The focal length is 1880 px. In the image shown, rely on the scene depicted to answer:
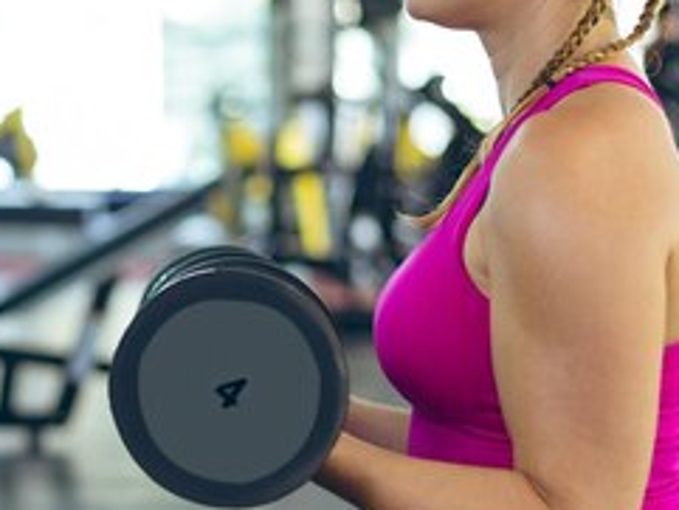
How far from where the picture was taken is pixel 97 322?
4.93 m

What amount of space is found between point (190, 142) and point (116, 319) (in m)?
4.33

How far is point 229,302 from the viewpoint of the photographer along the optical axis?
898 mm

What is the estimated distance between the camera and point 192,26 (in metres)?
11.8

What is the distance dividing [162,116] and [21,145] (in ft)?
4.16

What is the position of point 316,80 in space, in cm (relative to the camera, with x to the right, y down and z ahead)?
(-14, -104, 1123)

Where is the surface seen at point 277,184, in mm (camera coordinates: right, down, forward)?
(-250, -284, 7588)

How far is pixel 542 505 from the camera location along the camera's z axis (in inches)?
36.6

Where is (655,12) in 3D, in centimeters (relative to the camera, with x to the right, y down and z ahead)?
(18, -14, 107)

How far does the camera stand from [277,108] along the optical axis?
11430mm

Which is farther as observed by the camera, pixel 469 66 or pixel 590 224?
pixel 469 66

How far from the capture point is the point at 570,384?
3.03ft

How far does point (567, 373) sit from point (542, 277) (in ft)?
0.16

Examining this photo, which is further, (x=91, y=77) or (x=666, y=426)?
(x=91, y=77)

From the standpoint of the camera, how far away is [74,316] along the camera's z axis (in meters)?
7.83

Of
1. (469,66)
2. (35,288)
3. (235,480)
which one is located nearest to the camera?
(235,480)

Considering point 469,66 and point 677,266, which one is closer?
point 677,266

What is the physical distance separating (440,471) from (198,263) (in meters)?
0.16

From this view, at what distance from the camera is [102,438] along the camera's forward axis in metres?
4.77

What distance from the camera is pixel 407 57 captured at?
12.0 meters

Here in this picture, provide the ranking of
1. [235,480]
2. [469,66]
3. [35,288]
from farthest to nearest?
[469,66]
[35,288]
[235,480]

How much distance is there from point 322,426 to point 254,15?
11.0 meters

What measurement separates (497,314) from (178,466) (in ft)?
0.59
